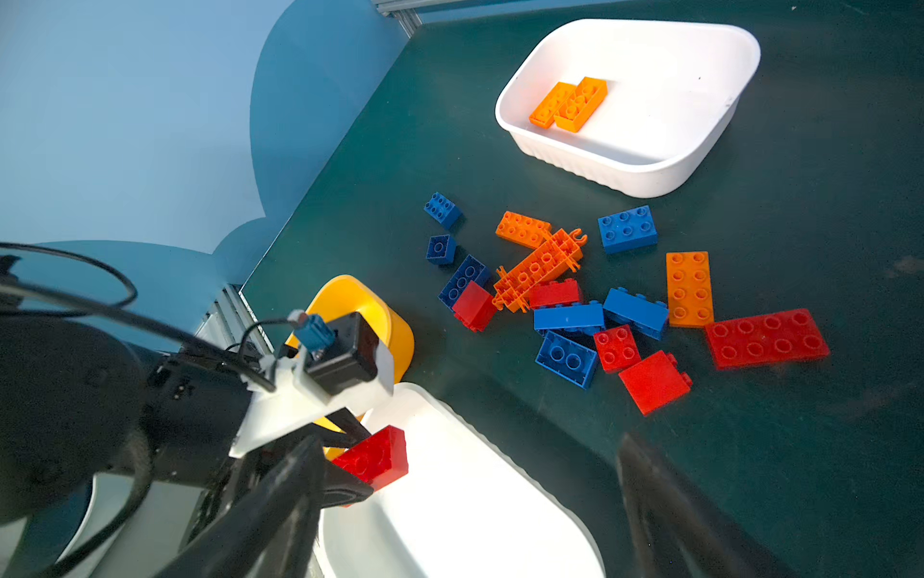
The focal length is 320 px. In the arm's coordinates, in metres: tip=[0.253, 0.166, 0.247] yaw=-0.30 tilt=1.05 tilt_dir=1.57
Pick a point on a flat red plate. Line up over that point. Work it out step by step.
Flat red plate: at (768, 337)
Going straight down, the gripper lands at: (588, 454)
Error right in the image ~ 0.144 m
Error up in the image ~ 0.069 m
Image right, in the arm's axes = (cos(yaw), sin(yaw)) = (cos(-0.30), sin(-0.30)) = (0.955, -0.296)
Image up, in the arm's axes = (-sin(yaw), cos(yaw)) = (0.296, 0.955)
Move = error right * image right + error up * image up = 0.144 * (0.955, -0.296) + 0.069 * (0.296, 0.955) = (0.158, 0.023) m
Goal = tip + move = (0.253, 0.166) + (0.158, 0.023) = (0.411, 0.189) m
Length of the move = sqrt(0.158**2 + 0.023**2) = 0.160 m
Lined up before the move (within 0.02 m)? 0.160 >= 0.02, so no
